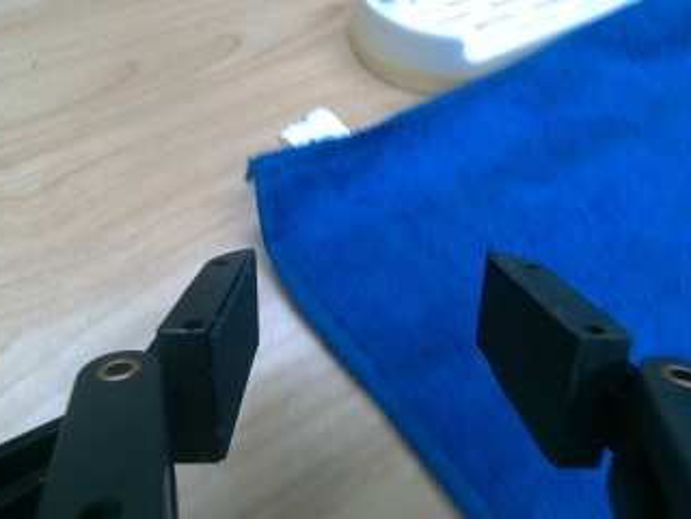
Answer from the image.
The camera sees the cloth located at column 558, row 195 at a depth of 15.7 cm.
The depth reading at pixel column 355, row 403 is 12.0 cm.
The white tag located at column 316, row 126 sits 16.6 cm from the camera.
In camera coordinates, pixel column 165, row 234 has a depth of 14.0 cm.
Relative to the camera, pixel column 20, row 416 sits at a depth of 11.1 cm.
